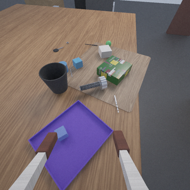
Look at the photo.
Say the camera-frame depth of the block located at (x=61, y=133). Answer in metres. 0.27 metres
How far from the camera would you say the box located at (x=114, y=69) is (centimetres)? 41 centimetres
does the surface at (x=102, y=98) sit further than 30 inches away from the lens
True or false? false
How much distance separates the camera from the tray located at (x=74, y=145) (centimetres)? 28 centimetres
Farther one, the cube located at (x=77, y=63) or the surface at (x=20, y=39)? the surface at (x=20, y=39)
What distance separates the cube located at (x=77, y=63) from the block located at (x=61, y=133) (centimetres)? 29 centimetres
